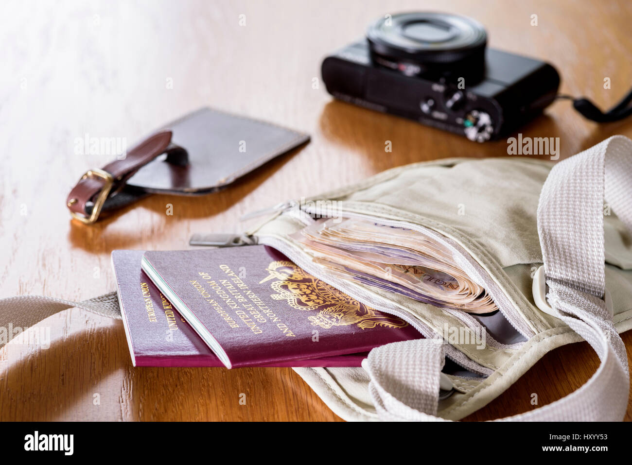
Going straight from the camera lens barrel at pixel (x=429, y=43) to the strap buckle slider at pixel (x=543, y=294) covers 0.182 m.
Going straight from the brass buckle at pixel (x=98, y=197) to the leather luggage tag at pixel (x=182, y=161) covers 0.049 m.
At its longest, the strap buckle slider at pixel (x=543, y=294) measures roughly 0.027 m.
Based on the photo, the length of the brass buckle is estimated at 0.022 m.
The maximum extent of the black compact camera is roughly 0.110 m.
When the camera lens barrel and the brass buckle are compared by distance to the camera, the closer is the brass buckle.
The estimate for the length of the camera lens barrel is 0.056 m.
